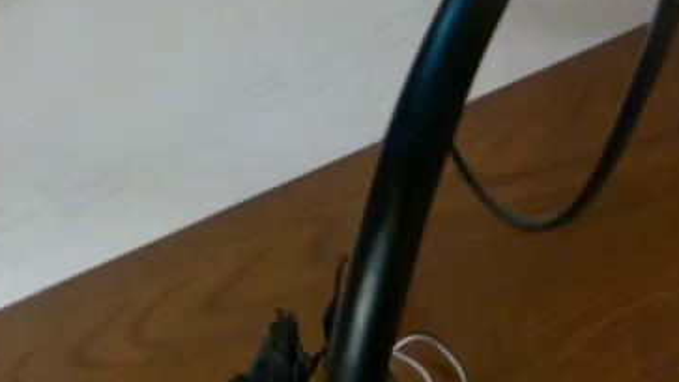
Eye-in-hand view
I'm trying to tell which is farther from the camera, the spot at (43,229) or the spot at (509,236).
The spot at (43,229).
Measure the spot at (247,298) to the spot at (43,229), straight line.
0.249 metres.
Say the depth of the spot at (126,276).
0.741 metres.
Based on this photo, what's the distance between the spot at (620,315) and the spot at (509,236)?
0.106 metres.
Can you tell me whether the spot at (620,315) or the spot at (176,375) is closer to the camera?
The spot at (620,315).
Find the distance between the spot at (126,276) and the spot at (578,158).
0.529 metres.
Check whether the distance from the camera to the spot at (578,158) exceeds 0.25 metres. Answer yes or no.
Yes.
